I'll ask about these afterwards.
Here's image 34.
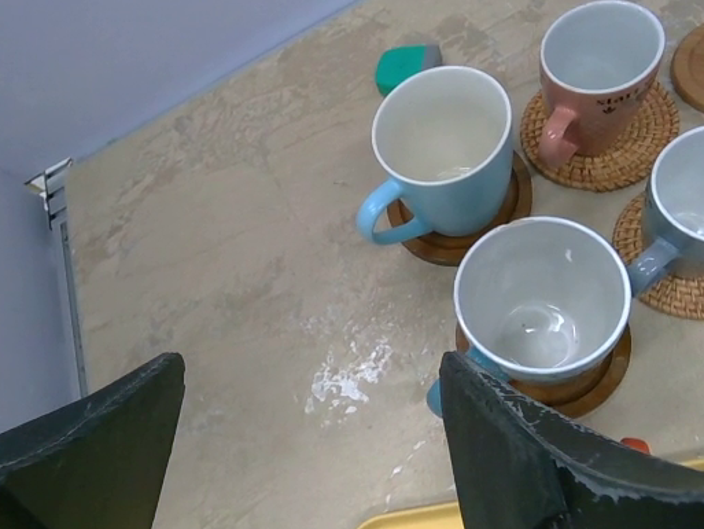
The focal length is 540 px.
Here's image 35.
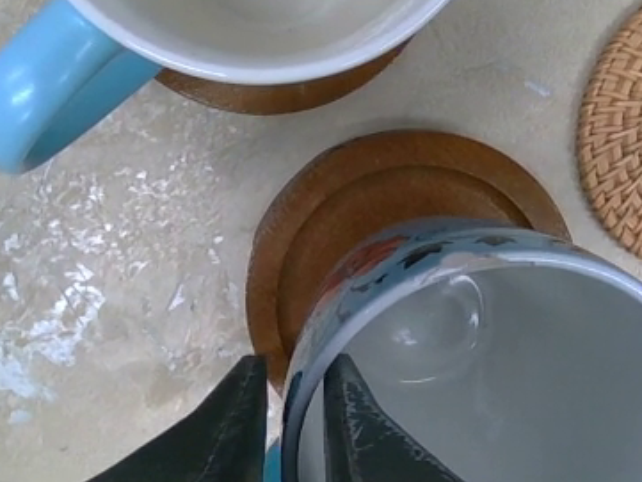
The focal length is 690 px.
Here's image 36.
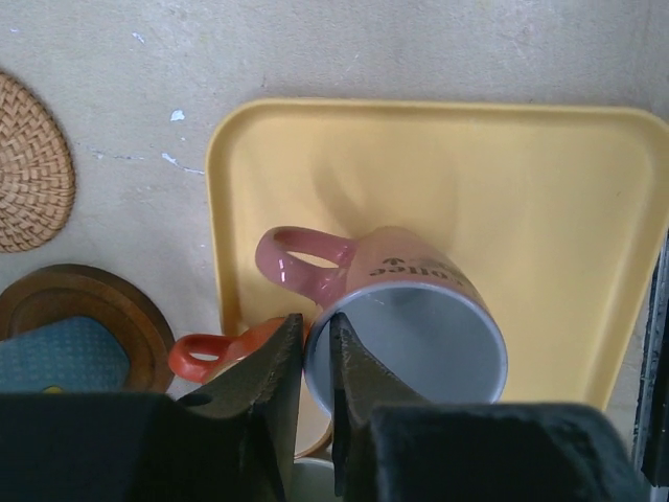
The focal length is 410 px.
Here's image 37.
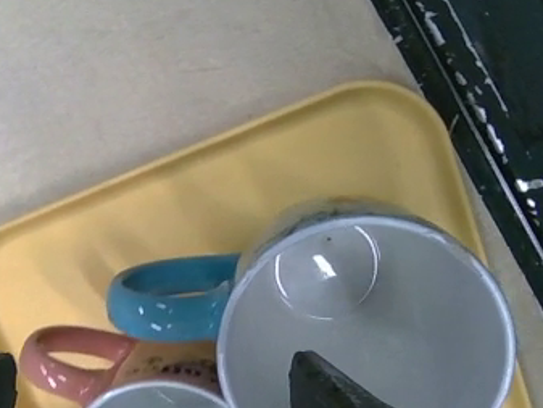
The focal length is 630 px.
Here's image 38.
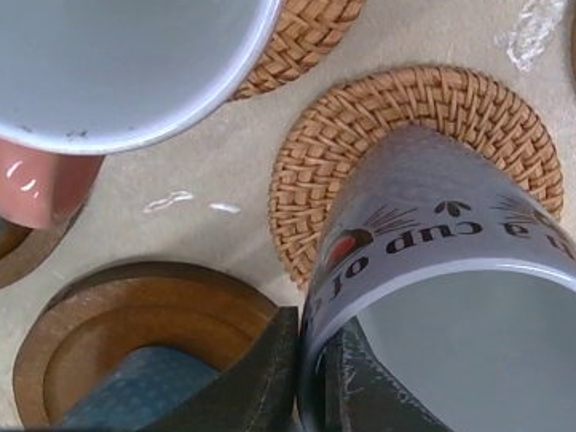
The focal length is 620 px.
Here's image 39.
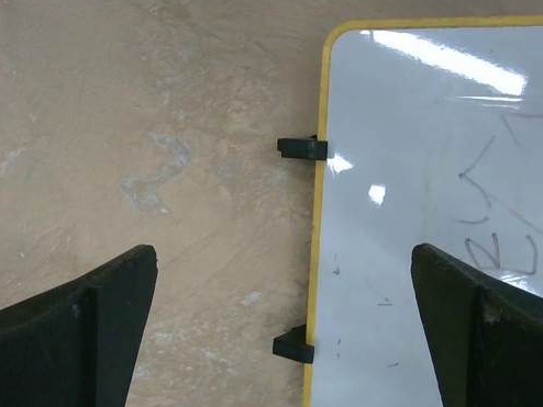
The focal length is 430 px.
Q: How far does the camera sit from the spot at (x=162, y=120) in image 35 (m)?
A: Approximately 0.220 m
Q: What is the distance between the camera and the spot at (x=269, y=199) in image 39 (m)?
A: Approximately 0.322 m
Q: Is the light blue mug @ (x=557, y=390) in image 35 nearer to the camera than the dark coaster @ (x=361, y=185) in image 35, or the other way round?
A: The light blue mug
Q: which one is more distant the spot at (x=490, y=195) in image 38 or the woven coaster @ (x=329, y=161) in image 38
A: The woven coaster @ (x=329, y=161) in image 38
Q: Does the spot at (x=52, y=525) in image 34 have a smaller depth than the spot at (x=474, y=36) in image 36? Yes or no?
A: Yes
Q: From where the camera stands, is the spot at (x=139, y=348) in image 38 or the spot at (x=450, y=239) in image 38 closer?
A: The spot at (x=450, y=239) in image 38
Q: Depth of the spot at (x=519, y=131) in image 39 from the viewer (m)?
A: Approximately 0.252 m
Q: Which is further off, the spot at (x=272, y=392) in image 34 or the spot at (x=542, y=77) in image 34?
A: The spot at (x=272, y=392) in image 34
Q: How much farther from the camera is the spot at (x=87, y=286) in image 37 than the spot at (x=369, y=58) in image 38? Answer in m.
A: 0.086 m
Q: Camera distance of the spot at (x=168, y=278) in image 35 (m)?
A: Approximately 0.230 m
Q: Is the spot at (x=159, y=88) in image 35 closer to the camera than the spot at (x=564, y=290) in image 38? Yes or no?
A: No
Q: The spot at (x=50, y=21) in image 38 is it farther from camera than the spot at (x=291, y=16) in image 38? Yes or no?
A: No
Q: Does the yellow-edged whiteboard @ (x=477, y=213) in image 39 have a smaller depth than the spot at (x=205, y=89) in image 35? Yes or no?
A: No
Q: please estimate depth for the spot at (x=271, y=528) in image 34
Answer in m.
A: Approximately 0.372 m
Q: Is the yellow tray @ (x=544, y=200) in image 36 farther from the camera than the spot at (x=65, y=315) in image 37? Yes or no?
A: No
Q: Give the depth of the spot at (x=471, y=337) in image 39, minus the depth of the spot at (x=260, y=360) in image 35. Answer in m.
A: -0.039 m
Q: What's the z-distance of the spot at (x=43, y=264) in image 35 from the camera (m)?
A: Approximately 0.228 m
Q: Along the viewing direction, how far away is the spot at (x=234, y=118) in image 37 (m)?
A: Approximately 0.269 m
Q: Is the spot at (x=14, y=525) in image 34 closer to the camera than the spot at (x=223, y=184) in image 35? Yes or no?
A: Yes
